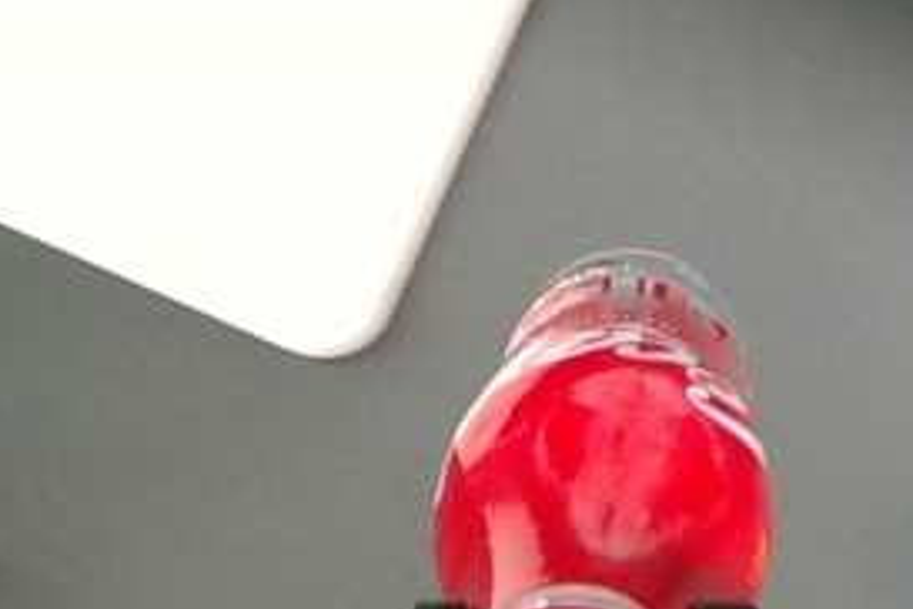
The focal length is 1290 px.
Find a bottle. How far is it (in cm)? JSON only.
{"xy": [603, 503], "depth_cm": 15.5}
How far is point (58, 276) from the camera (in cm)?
62.0
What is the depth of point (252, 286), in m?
0.624
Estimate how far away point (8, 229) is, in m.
0.618
